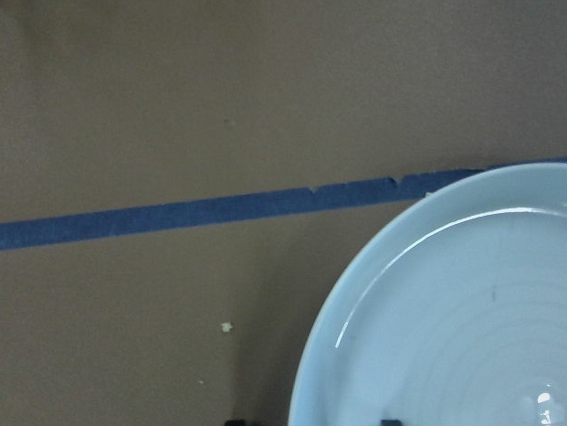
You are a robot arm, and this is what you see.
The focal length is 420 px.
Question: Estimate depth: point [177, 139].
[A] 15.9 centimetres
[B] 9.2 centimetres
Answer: [A]

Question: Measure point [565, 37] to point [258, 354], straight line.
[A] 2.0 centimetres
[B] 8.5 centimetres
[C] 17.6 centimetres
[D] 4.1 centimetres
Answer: [C]

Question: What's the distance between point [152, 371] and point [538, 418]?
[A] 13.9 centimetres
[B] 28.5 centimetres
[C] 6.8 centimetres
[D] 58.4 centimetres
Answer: [A]

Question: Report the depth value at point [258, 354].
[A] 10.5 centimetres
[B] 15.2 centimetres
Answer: [B]

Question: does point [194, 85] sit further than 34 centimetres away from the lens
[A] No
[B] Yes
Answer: [A]

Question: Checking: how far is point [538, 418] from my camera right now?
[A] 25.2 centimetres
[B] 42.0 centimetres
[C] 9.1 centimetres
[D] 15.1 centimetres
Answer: [D]

